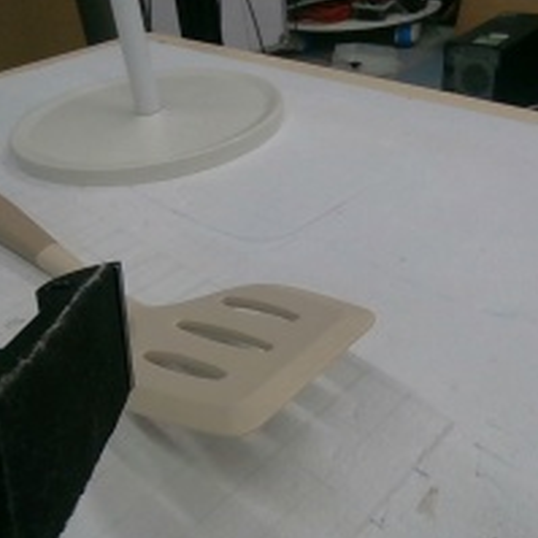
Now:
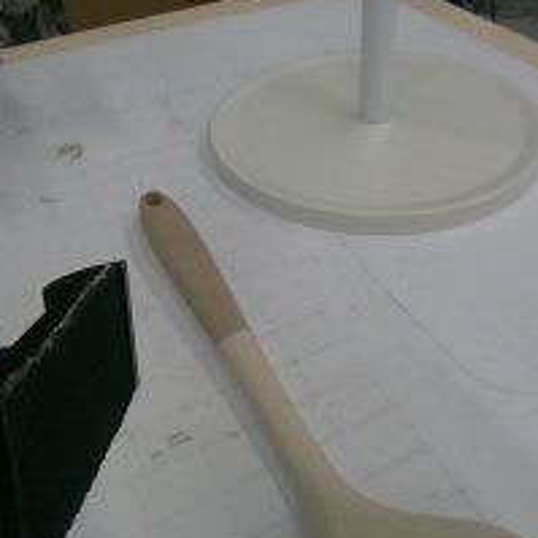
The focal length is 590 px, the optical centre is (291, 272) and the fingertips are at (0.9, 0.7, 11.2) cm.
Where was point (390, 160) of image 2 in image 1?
[164, 133]
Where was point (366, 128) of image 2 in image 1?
[143, 118]
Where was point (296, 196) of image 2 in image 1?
[92, 165]
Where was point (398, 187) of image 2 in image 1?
[172, 146]
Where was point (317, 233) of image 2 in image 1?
[112, 189]
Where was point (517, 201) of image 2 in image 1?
[266, 142]
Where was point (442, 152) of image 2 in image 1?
[204, 122]
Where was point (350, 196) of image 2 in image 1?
[134, 157]
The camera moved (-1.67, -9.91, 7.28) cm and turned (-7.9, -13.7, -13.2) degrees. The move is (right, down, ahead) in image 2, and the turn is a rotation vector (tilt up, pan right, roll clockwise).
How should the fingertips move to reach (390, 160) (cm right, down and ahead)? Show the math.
In image 1: (164, 133)
Lens distortion: small
Corrected for the turn = (164, 133) rotated by (7.9, 13.7, 13.2) degrees = (349, 37)
Shift in y = 37 - 160 = -123 px
Pixels from centre = 37 - 272 = -235 px
Depth = (focal length * move down - pixels from centre * move ahead) / shift = (590 * (-9.91) - (-235) * 7.28) / (-123) = (-5846.9 - (-1710.8)) / (-123) = -4136.1 / (-123) = 33.6 cm
Right of the camera = (x - centre x) * depth / focal length = (390 - 291) * 33.6 / 590 = 5.6 cm
Down from the camera = (y - centre y) * depth / focal length = (160 - 272) * 33.6 / 590 = -6.4 cm
From the fingertips = (right, down, depth) - fingertips = (5.6, -6.4, 33.6) - (0.9, 0.7, 11.2) = (4.7, -7.1, 22.4) cm
Between the fingers? no
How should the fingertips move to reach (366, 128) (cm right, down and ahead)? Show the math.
In image 1: (143, 118)
Lens distortion: small
Corrected for the turn = (143, 118) rotated by (7.9, 13.7, 13.2) degrees = (332, 18)
Shift in y = 18 - 128 = -110 px
Pixels from centre = 18 - 272 = -254 px
Depth = (focal length * move down - pixels from centre * move ahead) / shift = (590 * (-9.91) - (-254) * 7.28) / (-110) = (-5846.9 - (-1849.12)) / (-110) = -3997.78 / (-110) = 36.3 cm
Right of the camera = (x - centre x) * depth / focal length = (366 - 291) * 36.3 / 590 = 4.6 cm
Down from the camera = (y - centre y) * depth / focal length = (128 - 272) * 36.3 / 590 = -8.9 cm
From the fingertips = (right, down, depth) - fingertips = (4.6, -8.9, 36.3) - (0.9, 0.7, 11.2) = (3.7, -9.6, 25.1) cm
Between the fingers? no
